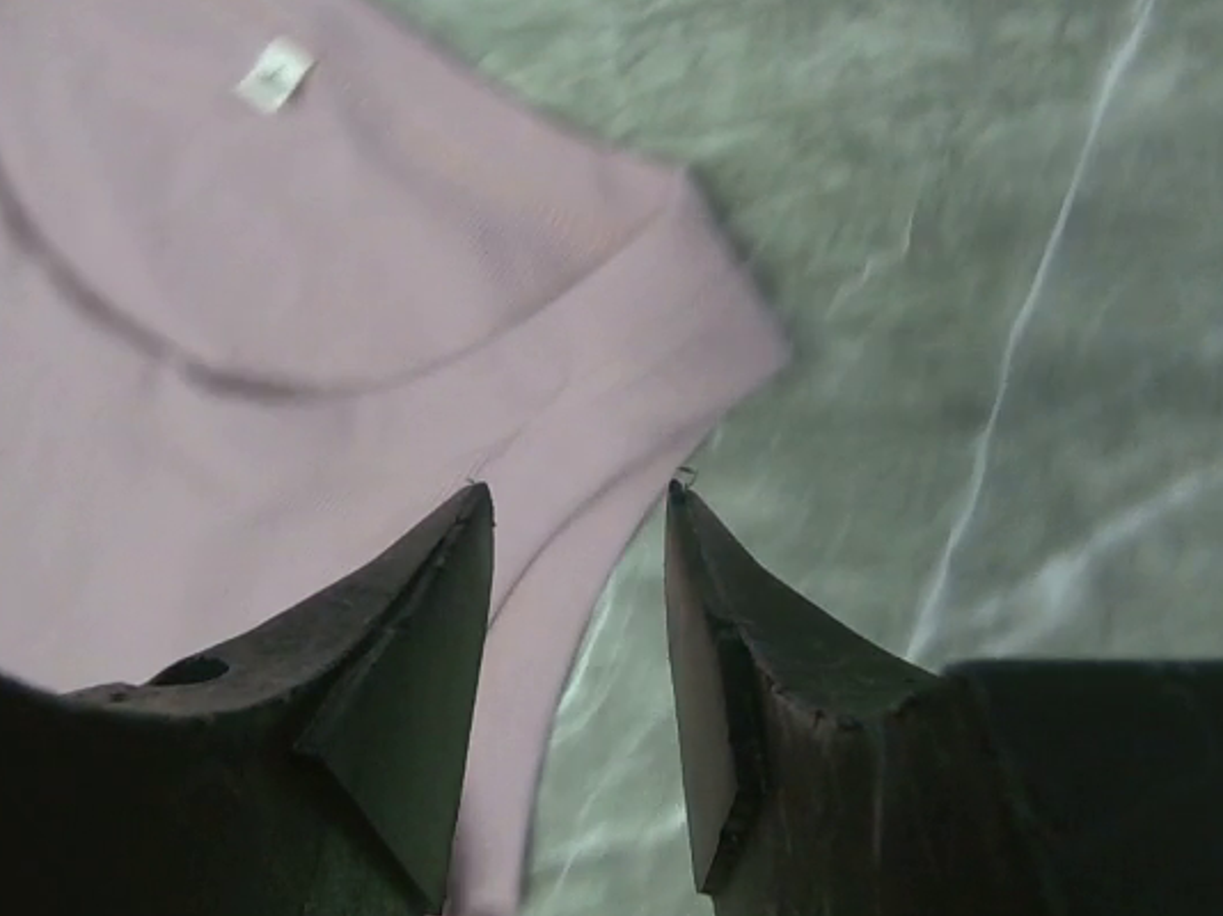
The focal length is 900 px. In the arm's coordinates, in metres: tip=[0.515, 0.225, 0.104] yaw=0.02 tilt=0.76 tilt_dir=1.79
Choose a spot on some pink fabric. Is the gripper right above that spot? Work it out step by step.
Pink fabric: pixel (188, 342)
Where the gripper would land: (649, 426)
Gap right in the picture ≈ -0.126 m
Gap up in the picture ≈ 0.021 m
Picture right, in the arm's axes = (cos(yaw), sin(yaw)) = (cos(0.02), sin(0.02)) = (1.000, 0.020)
Picture up, in the arm's axes = (-sin(yaw), cos(yaw)) = (-0.020, 1.000)
Move = gap right · picture right + gap up · picture up = -0.126 · (1.000, 0.020) + 0.021 · (-0.020, 1.000) = (-0.126, 0.018) m
New position = tip + move = (0.515, 0.225) + (-0.126, 0.018) = (0.389, 0.243) m
Distance to move = √((-0.126)² + 0.018²) = 0.127 m
Lined up (within 0.02 m)? 0.127 ≥ 0.02, so no
